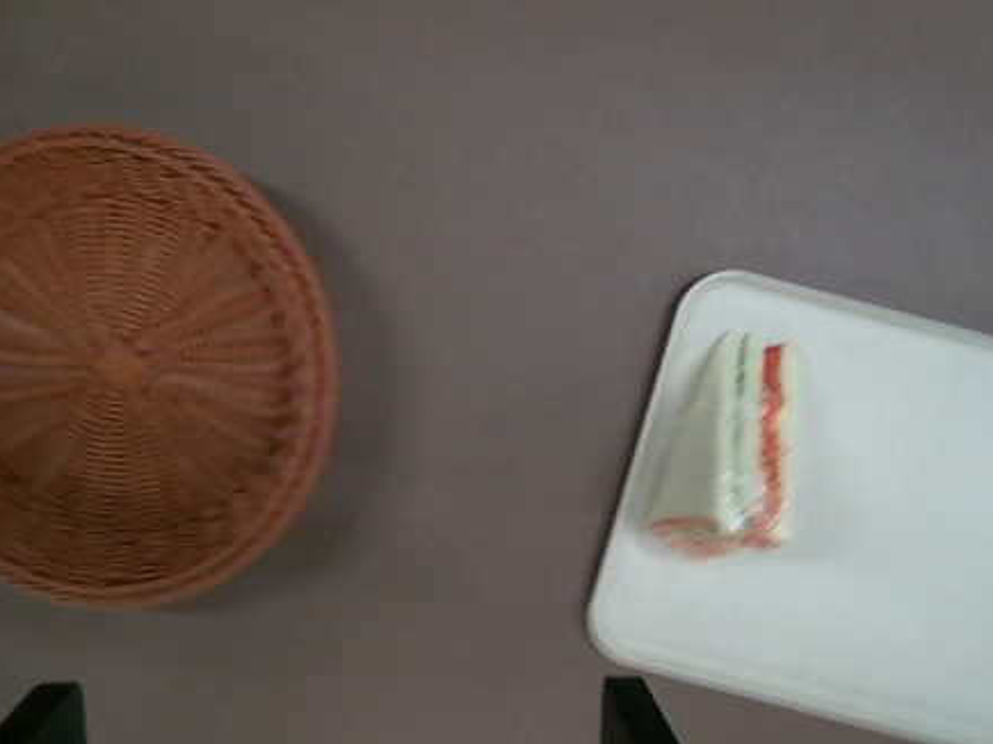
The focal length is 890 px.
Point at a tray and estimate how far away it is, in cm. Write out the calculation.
Location: (971, 594)
Edge pixels: (859, 723), (962, 330)
Span in pixels = sqrt((962 - 859)^2 + (723 - 330)^2) = 406 px
Real span ≈ 26.9 cm
Depth = focal length * real span / span in pixels = 890 * 26.9 / 406 = 59.0 cm
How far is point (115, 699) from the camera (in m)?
0.618
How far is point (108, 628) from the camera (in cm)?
61.1
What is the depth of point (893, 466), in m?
0.571
